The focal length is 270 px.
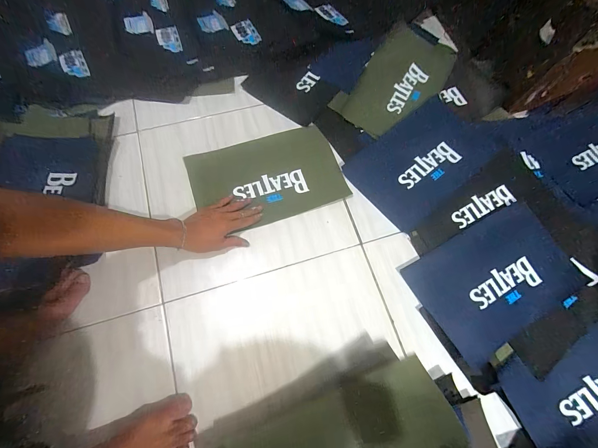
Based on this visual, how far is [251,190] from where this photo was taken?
1.978 feet

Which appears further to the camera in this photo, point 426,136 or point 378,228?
point 426,136

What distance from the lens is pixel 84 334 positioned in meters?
0.50

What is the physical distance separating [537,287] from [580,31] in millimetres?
516

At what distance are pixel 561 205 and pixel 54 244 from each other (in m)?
0.93

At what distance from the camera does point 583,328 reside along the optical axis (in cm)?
52.3

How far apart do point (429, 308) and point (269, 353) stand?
0.31m

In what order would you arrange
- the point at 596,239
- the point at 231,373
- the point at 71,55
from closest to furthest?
1. the point at 231,373
2. the point at 596,239
3. the point at 71,55

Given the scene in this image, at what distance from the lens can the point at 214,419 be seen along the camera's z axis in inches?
18.15

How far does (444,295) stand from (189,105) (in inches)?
28.14

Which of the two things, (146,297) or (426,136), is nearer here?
(146,297)

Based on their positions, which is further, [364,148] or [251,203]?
[364,148]

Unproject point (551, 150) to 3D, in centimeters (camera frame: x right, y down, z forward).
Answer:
(62.2, -18.0, 67.6)

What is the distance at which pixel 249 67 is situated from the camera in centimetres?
94.2

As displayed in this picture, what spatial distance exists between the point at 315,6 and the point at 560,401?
1061 mm

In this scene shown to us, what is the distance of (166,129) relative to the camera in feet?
2.19

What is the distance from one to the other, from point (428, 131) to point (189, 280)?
63.8cm

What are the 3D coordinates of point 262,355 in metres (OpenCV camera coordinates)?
(-0.065, 0.238, 0.498)

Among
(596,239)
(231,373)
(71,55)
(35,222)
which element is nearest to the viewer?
(35,222)

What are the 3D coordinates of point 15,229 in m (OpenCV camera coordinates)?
(-0.337, 0.006, 0.327)

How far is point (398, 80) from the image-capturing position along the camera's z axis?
0.70m

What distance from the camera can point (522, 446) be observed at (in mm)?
470

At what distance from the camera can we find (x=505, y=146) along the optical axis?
66.9cm
